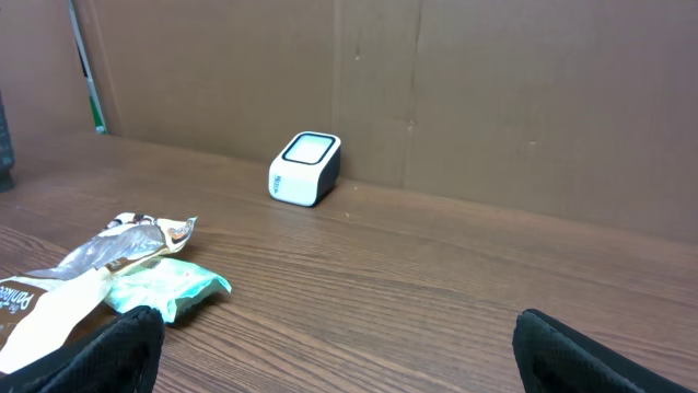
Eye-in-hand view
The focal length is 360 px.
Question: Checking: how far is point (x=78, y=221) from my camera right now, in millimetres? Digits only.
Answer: 503

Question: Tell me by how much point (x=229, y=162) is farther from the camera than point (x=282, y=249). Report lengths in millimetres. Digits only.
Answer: 292

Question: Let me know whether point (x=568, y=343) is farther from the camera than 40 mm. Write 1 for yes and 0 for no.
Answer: 1

